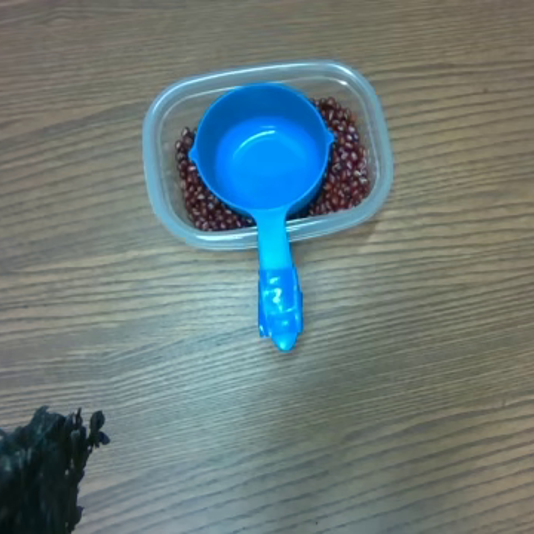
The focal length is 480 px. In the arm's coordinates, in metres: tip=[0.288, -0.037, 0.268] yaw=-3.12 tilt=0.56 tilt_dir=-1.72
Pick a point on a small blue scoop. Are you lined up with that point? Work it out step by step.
Small blue scoop: at (260, 146)
Spot straight below the gripper: (285, 355)
Gap right in the image ≈ -0.023 m
Gap up in the image ≈ 0.154 m
Image right, in the arm's axes = (cos(yaw), sin(yaw)) = (cos(-3.12), sin(-3.12)) = (-1.000, -0.022)
Image up, in the arm's axes = (-sin(yaw), cos(yaw)) = (0.022, -1.000)
Move = gap right × image right + gap up × image up = -0.023 × (-1.000, -0.022) + 0.154 × (0.022, -1.000) = (0.026, -0.153) m
Target = tip + move = (0.288, -0.037) + (0.026, -0.153) = (0.314, -0.190) m
Distance to move = √(0.026² + (-0.153)²) = 0.155 m
Lined up (within 0.02 m)? 0.155 ≥ 0.02, so no
